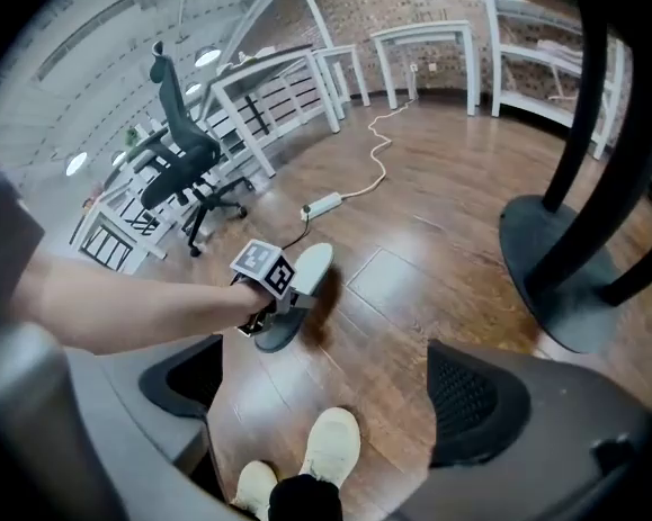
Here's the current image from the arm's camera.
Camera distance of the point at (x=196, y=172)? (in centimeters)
87.5 centimeters
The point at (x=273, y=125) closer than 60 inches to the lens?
nope
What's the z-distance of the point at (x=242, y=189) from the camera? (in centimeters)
139.6 centimeters
